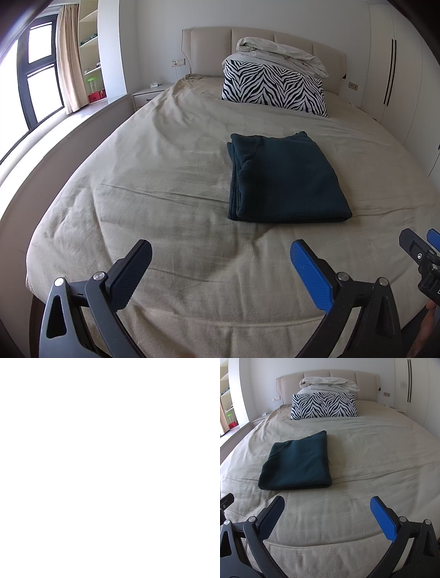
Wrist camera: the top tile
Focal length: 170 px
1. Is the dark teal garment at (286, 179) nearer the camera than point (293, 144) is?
Yes.
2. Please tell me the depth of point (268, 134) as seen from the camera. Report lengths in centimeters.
It's about 49.2 cm away.
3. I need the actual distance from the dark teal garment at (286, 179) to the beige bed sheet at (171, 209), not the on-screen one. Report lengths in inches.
That's roughly 8.6 in.
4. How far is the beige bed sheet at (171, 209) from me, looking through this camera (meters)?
The camera is 0.281 m from the beige bed sheet at (171, 209).
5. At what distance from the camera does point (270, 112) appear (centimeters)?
Point (270, 112) sits about 66.2 cm away.
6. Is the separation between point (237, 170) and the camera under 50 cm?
Yes.
